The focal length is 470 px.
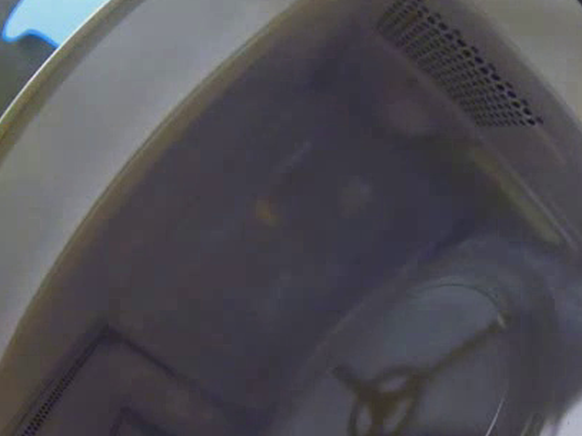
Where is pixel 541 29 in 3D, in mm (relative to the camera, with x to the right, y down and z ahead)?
(53, -55, 91)

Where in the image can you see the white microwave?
(269, 56)

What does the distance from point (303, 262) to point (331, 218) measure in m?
0.046

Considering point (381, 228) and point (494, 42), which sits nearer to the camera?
point (494, 42)

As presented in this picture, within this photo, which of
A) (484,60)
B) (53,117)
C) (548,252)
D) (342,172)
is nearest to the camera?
(53,117)

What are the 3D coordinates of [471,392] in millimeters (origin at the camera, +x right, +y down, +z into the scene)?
(80, 89, 184)

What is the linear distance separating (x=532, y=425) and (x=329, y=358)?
7.63 inches

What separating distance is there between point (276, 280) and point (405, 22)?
27.4 cm

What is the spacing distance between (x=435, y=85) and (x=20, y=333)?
15.7cm

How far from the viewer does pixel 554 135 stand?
0.369 feet

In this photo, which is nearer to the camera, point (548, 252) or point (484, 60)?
point (484, 60)

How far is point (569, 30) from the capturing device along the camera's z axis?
0.295ft

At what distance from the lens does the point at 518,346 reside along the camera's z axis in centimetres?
18.3

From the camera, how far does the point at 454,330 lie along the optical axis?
0.763ft

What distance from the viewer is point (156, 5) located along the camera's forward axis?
0.283 feet

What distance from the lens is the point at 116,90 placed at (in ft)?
0.298

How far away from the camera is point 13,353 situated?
0.353 feet

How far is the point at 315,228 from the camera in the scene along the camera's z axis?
0.359 meters
